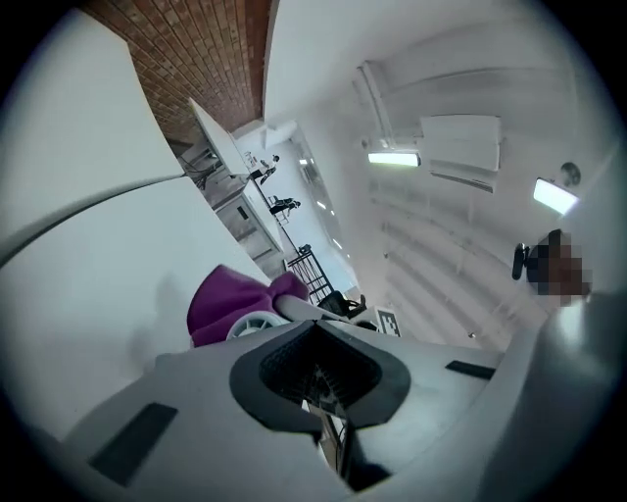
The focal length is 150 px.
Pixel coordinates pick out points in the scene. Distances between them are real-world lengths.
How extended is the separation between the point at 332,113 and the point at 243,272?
3.857 metres

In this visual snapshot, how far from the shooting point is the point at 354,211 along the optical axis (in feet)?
13.663

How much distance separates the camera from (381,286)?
19.610ft

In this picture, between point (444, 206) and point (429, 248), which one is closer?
point (444, 206)

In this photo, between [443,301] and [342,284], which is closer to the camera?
[443,301]

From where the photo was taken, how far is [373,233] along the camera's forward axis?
473.8 cm

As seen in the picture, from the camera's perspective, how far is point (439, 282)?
315.7 centimetres

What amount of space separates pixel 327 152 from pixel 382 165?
4.313 ft

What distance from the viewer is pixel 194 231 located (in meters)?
0.298

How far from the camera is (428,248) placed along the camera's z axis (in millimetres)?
3060

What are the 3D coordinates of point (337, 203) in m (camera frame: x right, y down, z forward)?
(0.699, -1.263, 3.923)

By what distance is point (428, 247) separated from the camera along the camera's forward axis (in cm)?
304.5

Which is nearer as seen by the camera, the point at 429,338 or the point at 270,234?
the point at 270,234

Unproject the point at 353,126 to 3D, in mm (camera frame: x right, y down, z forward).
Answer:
(907, -2702, 2650)

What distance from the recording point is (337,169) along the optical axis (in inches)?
134.68

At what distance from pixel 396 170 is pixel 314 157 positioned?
6.061 feet

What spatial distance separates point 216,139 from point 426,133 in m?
2.072

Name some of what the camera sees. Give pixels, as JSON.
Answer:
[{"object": "cloth", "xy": [226, 299]}]
